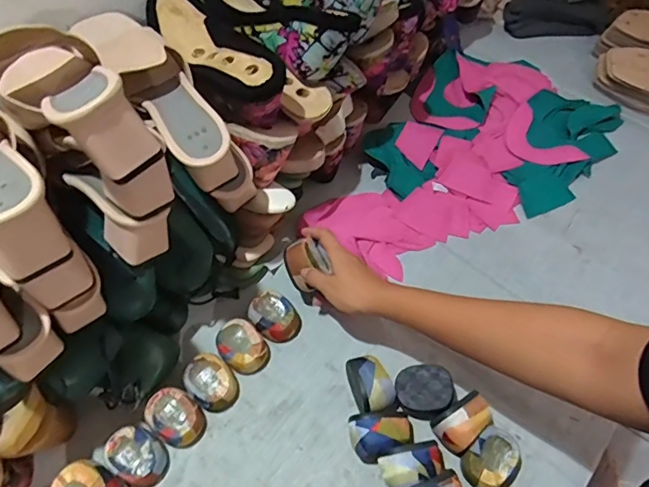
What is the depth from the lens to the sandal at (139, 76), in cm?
53.0
